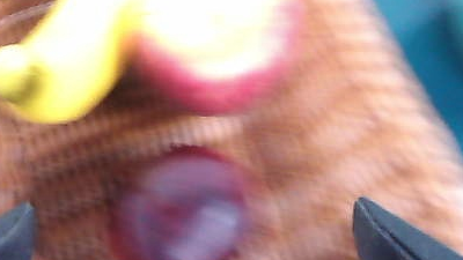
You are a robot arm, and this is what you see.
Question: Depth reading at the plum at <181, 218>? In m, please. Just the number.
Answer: 0.185

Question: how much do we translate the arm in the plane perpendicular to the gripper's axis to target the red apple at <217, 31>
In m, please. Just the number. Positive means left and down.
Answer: (-0.007, -0.020)

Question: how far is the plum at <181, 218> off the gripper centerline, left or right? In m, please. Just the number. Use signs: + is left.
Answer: 0.006

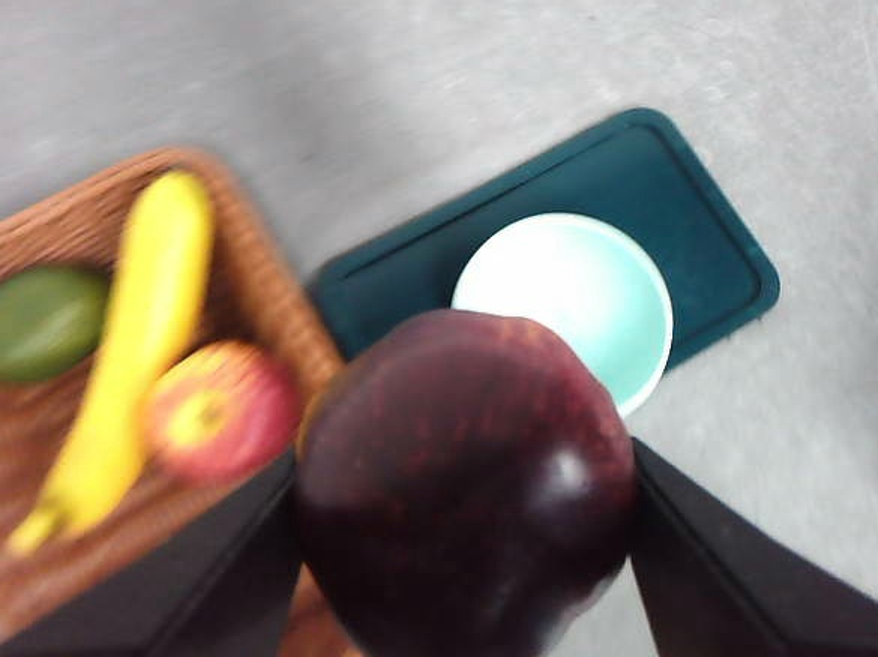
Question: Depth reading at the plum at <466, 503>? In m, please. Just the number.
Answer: 0.093

